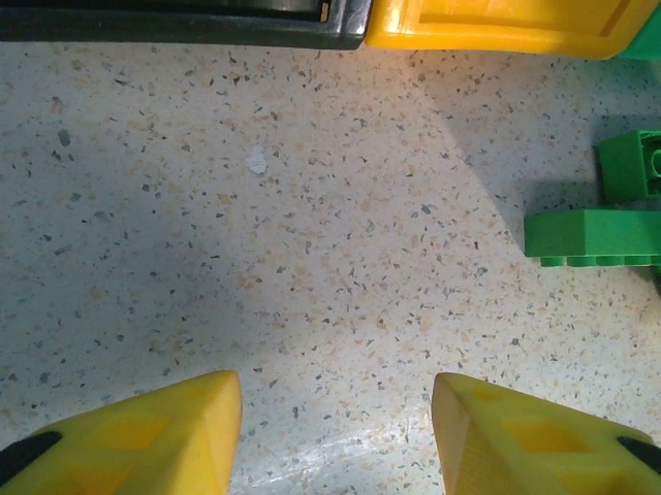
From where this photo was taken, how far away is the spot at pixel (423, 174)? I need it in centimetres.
17.3 cm.
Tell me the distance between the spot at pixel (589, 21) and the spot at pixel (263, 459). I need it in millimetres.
209 mm.
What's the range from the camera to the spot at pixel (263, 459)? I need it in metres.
0.146 m.
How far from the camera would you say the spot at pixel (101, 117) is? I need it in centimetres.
13.6 cm.
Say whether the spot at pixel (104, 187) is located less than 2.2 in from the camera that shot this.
No.
